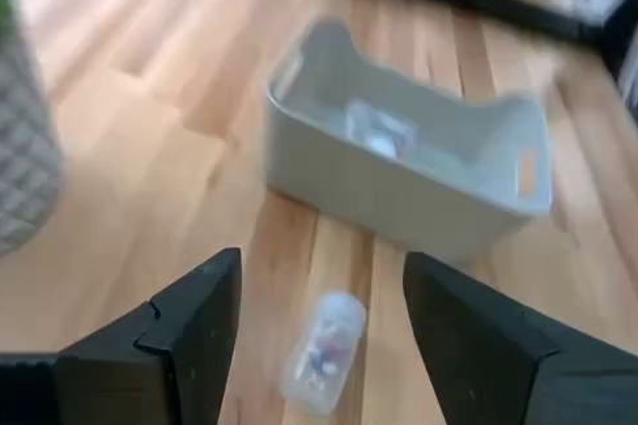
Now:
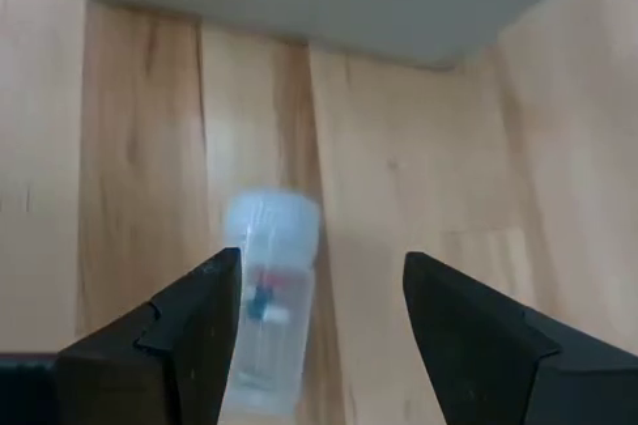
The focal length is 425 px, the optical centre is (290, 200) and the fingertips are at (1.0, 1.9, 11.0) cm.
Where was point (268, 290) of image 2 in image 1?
[327, 354]
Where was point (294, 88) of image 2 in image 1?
[363, 257]
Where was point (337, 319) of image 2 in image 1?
[365, 387]
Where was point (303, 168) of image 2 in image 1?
[360, 298]
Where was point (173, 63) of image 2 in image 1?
[301, 229]
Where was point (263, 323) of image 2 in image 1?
[320, 372]
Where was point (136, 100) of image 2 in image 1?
[279, 242]
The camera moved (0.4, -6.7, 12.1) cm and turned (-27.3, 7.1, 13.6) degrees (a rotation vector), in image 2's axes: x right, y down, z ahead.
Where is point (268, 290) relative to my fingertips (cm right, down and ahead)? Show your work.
In image 1: (327, 354)
Lens distortion: small
Corrected for the turn = (327, 354) rotated by (27.3, -7.1, -13.6) degrees = (283, 140)
Parallax in y = 140 - 290 = -150 px
Pixels from centre = 140 - 200 = -60 px
Depth = (focal length * move down - pixels from centre * move ahead) / parallax = (425 * (-6.7) - (-60) * 12.1) / (-150) = (-2847.5 - (-726)) / (-150) = -2121.5 / (-150) = 14.1 cm
Right of the camera = (x - centre x) * depth / focal length = (268 - 290) * 14.1 / 425 = -0.7 cm
Down from the camera = (y - centre y) * depth / focal length = (290 - 200) * 14.1 / 425 = 3.0 cm
From the fingertips = (right, down, depth) - fingertips = (-0.7, 3.0, 14.1) - (1.0, 1.9, 11.0) = (-1.7, 1.1, 3.1) cm
Is that point where the fingertips would close? no
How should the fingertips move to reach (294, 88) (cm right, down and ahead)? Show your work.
In image 1: (363, 257)
Lens distortion: small
Corrected for the turn = (363, 257) rotated by (27.3, -7.1, -13.6) degrees = (299, 37)
Parallax in y = 37 - 88 = -51 px
Pixels from centre = 37 - 200 = -163 px
Depth = (focal length * move down - pixels from centre * move ahead) / parallax = (425 * (-6.7) - (-163) * 12.1) / (-51) = (-2847.5 - (-1972.3)) / (-51) = -875.2 / (-51) = 17.2 cm
Right of the camera = (x - centre x) * depth / focal length = (294 - 290) * 17.2 / 425 = 0.2 cm
Down from the camera = (y - centre y) * depth / focal length = (88 - 200) * 17.2 / 425 = -4.5 cm
From the fingertips = (right, down, depth) - fingertips = (0.2, -4.5, 17.2) - (1.0, 1.9, 11.0) = (-0.8, -6.4, 6.2) cm
Is that point where the fingertips would close? no
